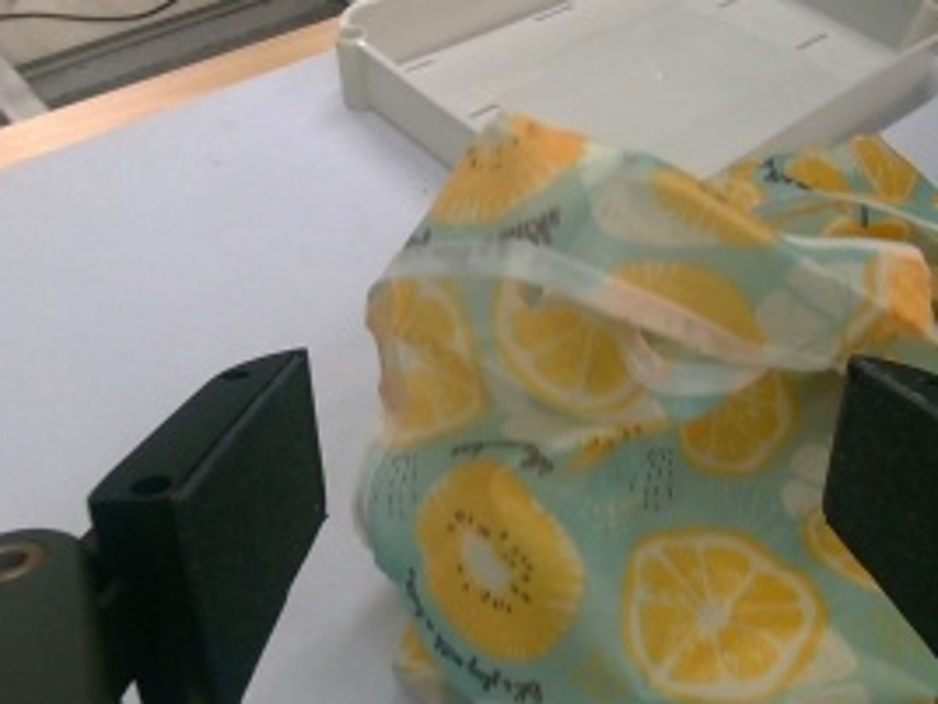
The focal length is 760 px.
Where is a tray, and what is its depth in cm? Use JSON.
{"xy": [701, 82], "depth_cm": 44.4}
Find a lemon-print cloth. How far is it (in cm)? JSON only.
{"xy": [568, 656], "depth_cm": 16.9}
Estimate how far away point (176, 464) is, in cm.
7.6
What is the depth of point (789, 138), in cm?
37.2
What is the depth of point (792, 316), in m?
0.161
